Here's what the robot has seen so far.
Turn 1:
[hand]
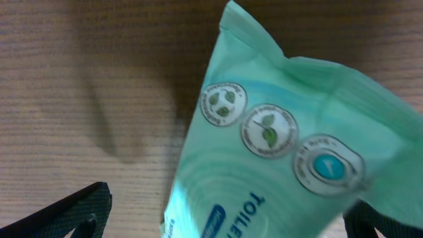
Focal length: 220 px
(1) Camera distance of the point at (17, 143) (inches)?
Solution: approximately 4.3 inches
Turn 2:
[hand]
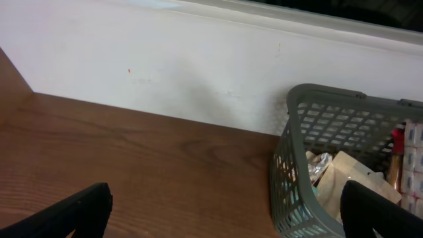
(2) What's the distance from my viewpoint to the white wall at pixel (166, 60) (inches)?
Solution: approximately 21.2 inches
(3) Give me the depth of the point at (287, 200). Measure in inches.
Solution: approximately 16.3 inches
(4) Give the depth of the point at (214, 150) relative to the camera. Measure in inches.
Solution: approximately 25.8 inches
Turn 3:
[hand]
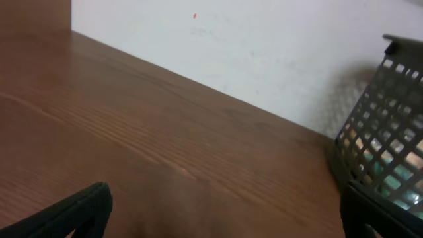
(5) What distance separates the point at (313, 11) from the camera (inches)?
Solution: approximately 19.4 inches
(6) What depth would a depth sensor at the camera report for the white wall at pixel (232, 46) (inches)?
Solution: approximately 22.4 inches
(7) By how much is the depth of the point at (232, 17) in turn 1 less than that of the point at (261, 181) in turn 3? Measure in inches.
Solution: 11.8 inches
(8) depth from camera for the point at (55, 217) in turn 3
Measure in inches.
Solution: approximately 2.5 inches
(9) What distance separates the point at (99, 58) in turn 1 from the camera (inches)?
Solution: approximately 3.5 inches
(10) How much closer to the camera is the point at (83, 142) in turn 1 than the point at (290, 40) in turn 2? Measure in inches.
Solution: 13.6 inches
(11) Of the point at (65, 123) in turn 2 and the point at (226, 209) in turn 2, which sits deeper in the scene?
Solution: the point at (65, 123) in turn 2
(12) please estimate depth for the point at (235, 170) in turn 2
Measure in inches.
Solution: approximately 24.4 inches
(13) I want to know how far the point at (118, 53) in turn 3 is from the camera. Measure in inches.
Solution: approximately 24.3 inches
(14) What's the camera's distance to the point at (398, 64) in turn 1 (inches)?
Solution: approximately 3.2 inches
